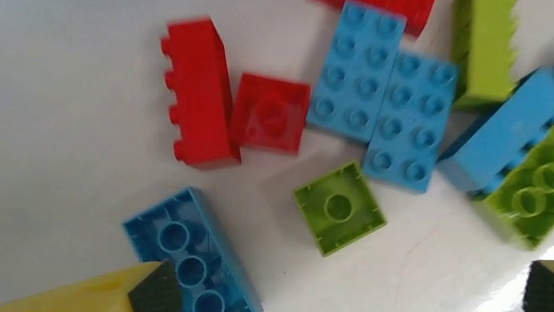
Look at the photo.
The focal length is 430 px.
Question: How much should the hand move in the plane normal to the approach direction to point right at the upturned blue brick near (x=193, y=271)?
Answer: left by 6.5 cm, down by 6.1 cm

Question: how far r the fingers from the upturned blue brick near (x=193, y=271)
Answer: ~10.9 cm

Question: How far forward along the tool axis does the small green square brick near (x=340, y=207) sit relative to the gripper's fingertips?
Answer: ~8.6 cm

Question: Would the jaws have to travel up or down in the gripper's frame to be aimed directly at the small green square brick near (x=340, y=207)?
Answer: down

